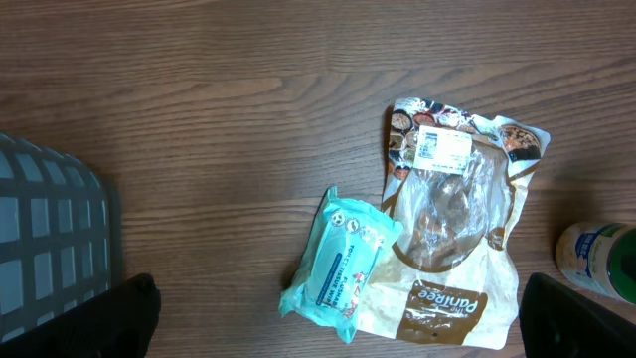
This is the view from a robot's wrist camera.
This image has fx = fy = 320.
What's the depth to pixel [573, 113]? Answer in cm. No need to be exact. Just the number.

33

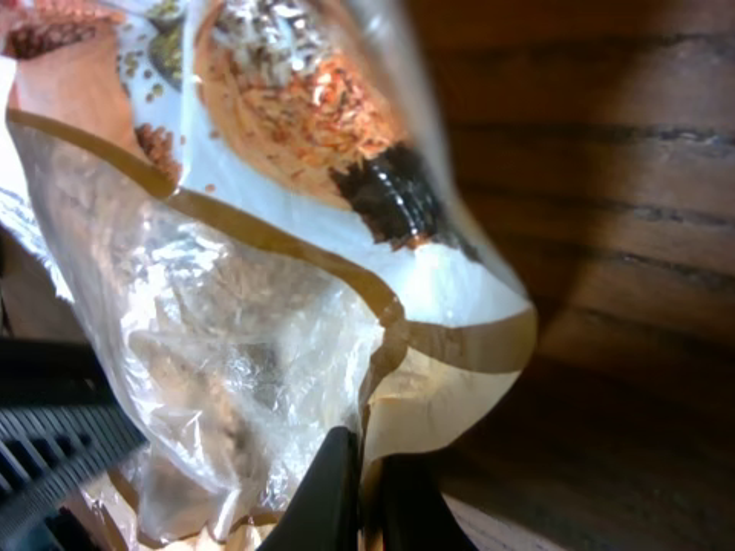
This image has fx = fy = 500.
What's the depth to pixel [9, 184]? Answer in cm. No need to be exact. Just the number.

11

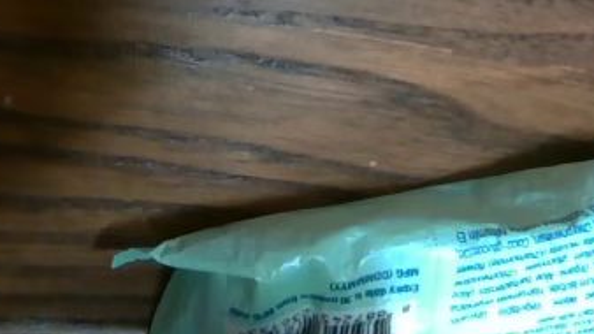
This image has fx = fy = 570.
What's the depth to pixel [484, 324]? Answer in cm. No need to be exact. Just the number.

10

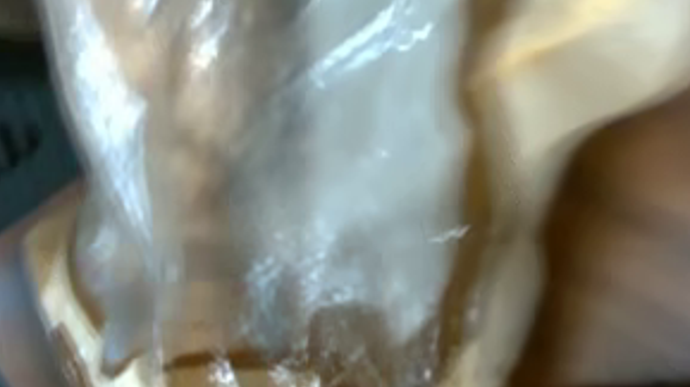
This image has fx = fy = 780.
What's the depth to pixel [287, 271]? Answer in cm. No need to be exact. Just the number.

10

